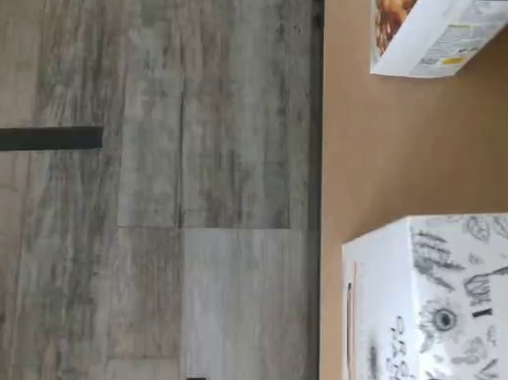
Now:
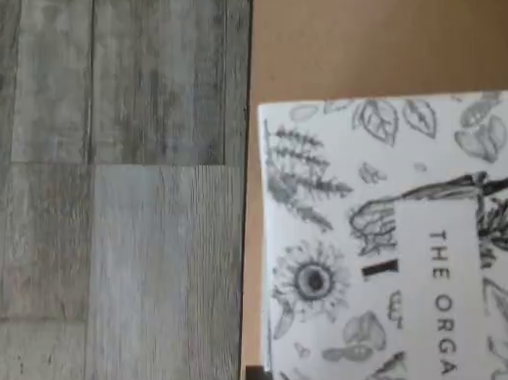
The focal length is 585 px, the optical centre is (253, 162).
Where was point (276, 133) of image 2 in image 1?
[418, 234]
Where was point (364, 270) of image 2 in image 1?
[473, 314]
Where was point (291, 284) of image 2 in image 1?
[430, 321]
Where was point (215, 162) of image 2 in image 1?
[282, 226]
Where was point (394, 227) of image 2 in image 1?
[489, 290]
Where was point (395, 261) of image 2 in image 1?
[490, 309]
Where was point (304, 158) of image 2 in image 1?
[436, 249]
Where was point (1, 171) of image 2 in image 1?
[108, 233]
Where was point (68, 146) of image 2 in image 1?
[163, 213]
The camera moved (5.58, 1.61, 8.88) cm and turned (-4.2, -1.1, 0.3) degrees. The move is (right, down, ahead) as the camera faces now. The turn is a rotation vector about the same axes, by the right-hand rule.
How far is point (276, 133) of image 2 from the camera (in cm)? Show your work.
Same point in image 1: (418, 234)
Lens distortion: small
With the camera's turn undone = (418, 234) rotated by (4.2, 1.1, -0.3) degrees = (429, 190)
Shift in x = 429 - 276 = 153 px
Pixels from centre = 429 - 253 = 176 px
Depth = (focal length * move right - pixels from centre * move ahead) / shift = (585 * 5.58 - 176 * 8.88) / 153 = (3264.3 - 1562.88) / 153 = 1701.42 / 153 = 11.1 cm
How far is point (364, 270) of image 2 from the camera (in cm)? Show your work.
Same point in image 1: (473, 314)
Lens distortion: small
With the camera's turn undone = (473, 314) rotated by (4.2, 1.1, -0.3) degrees = (483, 269)
Shift in x = 483 - 364 = 119 px
Pixels from centre = 483 - 253 = 230 px
Depth = (focal length * move right - pixels from centre * move ahead) / shift = (585 * 5.58 - 230 * 8.88) / 119 = (3264.3 - 2042.4) / 119 = 1221.9 / 119 = 10.3 cm
